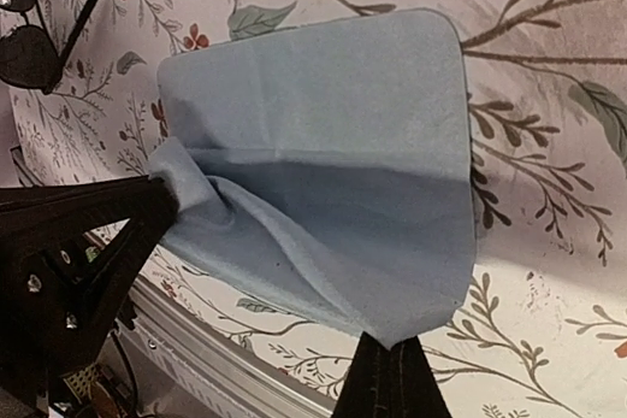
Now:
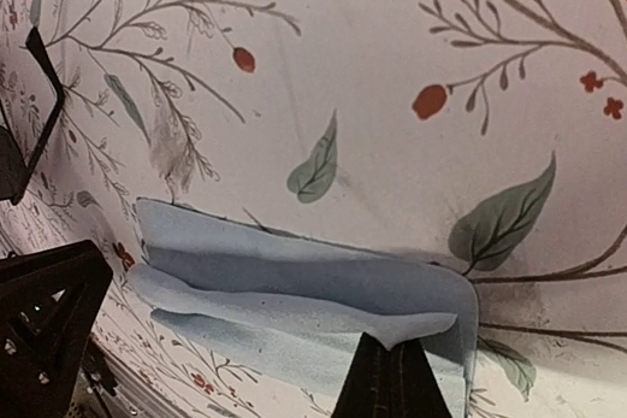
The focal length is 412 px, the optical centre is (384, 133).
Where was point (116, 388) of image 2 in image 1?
[135, 320]
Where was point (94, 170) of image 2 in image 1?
[143, 20]
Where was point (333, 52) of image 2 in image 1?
out of view
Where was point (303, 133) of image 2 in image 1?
out of view
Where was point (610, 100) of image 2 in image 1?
out of view
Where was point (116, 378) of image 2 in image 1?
[136, 307]
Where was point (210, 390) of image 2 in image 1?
hidden
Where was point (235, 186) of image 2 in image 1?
out of view
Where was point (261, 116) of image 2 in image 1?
out of view
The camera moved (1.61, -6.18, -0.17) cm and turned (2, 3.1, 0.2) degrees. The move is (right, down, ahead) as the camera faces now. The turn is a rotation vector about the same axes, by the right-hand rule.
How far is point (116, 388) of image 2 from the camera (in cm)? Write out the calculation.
Match in image 1: (135, 320)
Lens distortion: too large to triangulate
Depth ~ 27.6 cm
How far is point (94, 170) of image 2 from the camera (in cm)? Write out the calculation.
Match in image 1: (143, 20)
Lens distortion: too large to triangulate
Depth ~ 15.5 cm
